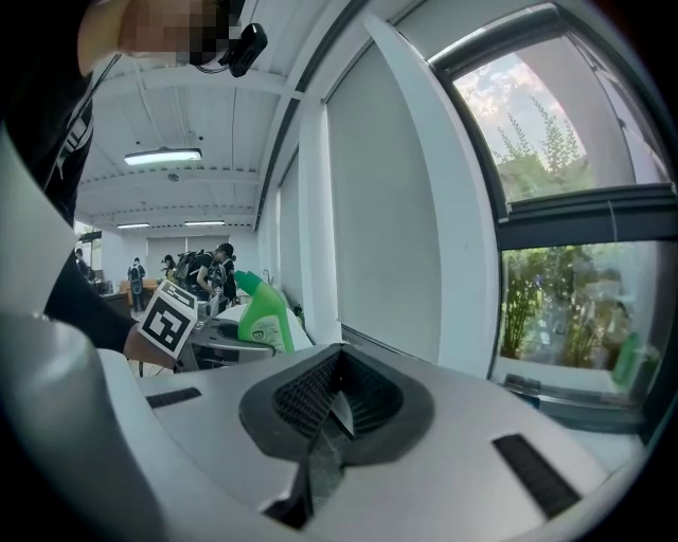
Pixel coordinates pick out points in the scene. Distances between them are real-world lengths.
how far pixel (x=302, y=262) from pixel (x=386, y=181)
731 millimetres.
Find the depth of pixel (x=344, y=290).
962 millimetres.
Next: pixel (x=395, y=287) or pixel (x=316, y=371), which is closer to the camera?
Pixel (x=316, y=371).
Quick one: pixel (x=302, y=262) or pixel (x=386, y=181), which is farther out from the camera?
Pixel (x=302, y=262).
